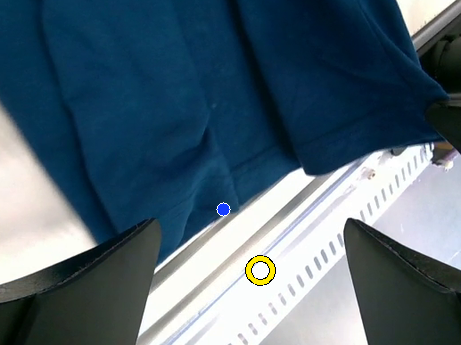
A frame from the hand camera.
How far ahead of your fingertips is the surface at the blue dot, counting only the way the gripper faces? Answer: 46 mm
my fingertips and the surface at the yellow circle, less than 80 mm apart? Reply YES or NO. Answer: NO
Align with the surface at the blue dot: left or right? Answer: Left
